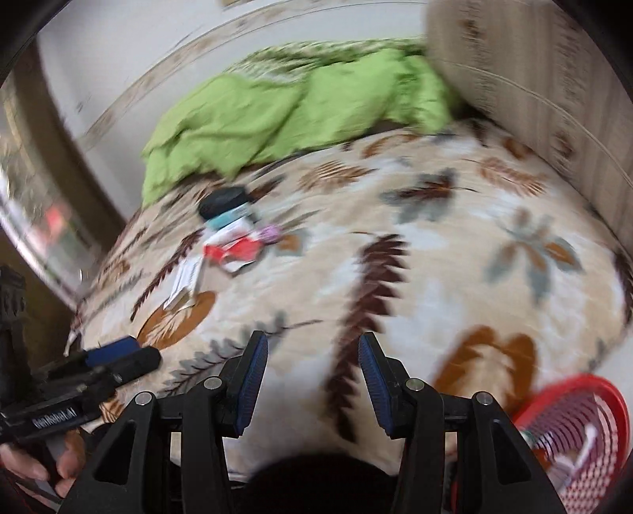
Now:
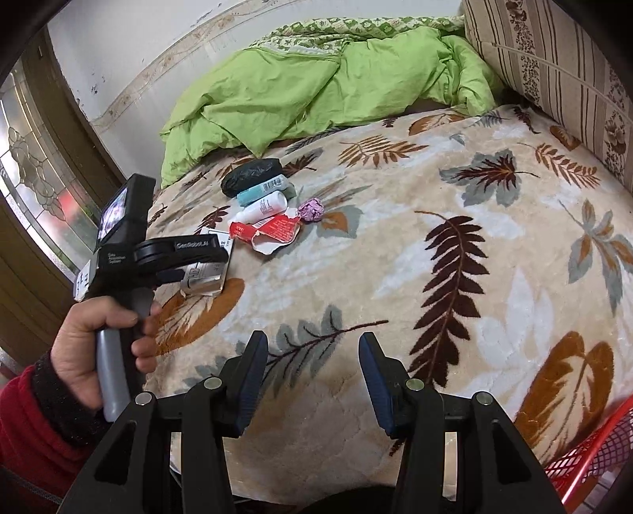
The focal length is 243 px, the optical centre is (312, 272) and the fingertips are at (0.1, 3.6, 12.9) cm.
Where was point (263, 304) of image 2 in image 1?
[231, 310]
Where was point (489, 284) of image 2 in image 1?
[404, 289]
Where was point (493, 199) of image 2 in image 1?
[423, 216]
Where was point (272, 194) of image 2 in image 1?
[239, 220]
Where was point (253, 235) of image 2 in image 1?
[223, 256]
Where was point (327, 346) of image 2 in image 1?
[276, 340]
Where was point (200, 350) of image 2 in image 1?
[183, 348]
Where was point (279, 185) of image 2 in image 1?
[245, 211]
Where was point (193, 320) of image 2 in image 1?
[176, 326]
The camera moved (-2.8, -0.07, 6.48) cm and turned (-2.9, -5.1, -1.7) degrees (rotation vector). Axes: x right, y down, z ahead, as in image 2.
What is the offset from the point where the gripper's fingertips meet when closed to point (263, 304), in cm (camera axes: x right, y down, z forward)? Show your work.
In image 1: (231, 310)
Lens distortion: small
Corrected for the turn = (231, 310) rotated by (2.9, 5.1, 1.7) degrees = (254, 295)
Shift in x = 254 − 263 = -9 px, too small to triangulate
Depth ≈ 22.9 cm
Right of the camera = (x − centre x) × depth / focal length = (263 − 312) × 22.9 / 243 = -4.6 cm
Down from the camera = (y − centre y) × depth / focal length = (304 − 272) × 22.9 / 243 = 3.0 cm
Offset = (right, down, depth) − fingertips = (-4.6, 3.0, 22.9) − (0.1, 3.6, 12.9) = (-4.7, -0.6, 10.0) cm
Would the fingertips close on that exact spot? no
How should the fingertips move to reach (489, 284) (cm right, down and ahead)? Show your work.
In image 1: (404, 289)
Lens distortion: too large to triangulate
Depth ≈ 15.3 cm
Right of the camera ≈ 13.9 cm
Down from the camera ≈ 0.9 cm
Offset = (right, down, depth) − fingertips = (13.9, 0.9, 15.3) − (0.1, 3.6, 12.9) = (13.8, -2.7, 2.4) cm
Would the fingertips close on that exact spot? no
